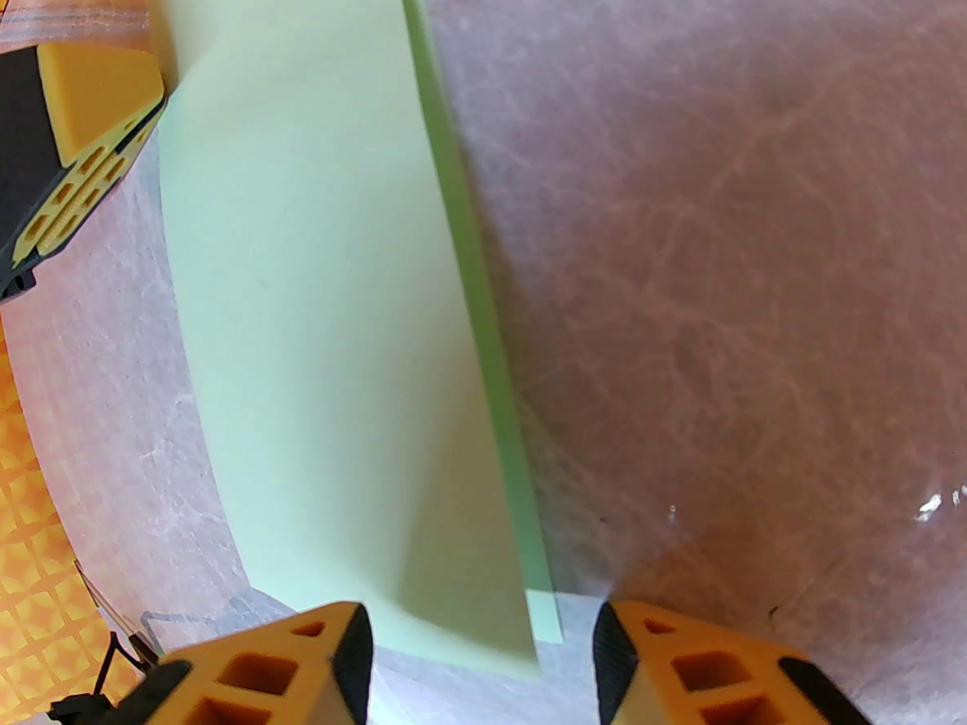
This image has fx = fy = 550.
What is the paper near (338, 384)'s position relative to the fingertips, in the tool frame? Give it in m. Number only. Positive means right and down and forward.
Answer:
[-0.030, -0.026, 0.036]
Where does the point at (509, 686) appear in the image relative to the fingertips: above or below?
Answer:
below
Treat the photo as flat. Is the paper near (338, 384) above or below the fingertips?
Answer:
above
